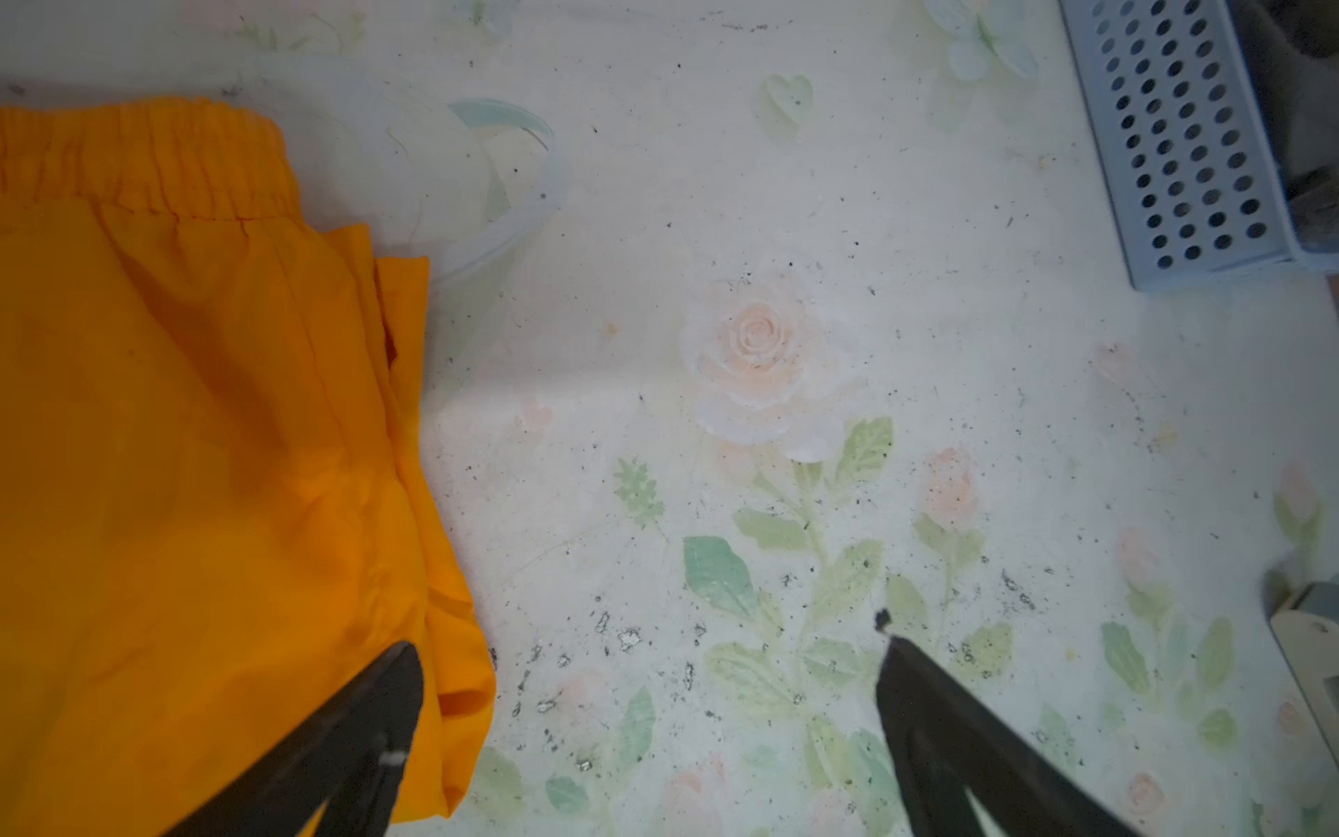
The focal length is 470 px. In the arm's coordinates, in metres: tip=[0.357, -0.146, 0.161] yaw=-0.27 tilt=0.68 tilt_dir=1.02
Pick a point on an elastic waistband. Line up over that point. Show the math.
Elastic waistband: pixel (183, 158)
Going straight down, the gripper lands at: (583, 569)
Offset right in the image ~ -0.156 m
Offset up in the image ~ 0.152 m
Image right, in the arm's axes = (cos(yaw), sin(yaw)) = (cos(-0.27), sin(-0.27)) = (0.964, -0.267)
Image up, in the arm's axes = (-sin(yaw), cos(yaw)) = (0.267, 0.964)
Move = offset right * image right + offset up * image up = -0.156 * (0.964, -0.267) + 0.152 * (0.267, 0.964) = (-0.110, 0.188) m
New position = tip + move = (0.357, -0.146) + (-0.110, 0.188) = (0.247, 0.042) m
Distance to move = sqrt((-0.110)**2 + 0.188**2) = 0.218 m
Lined up to begin with (within 0.02 m)? 0.218 >= 0.02, so no
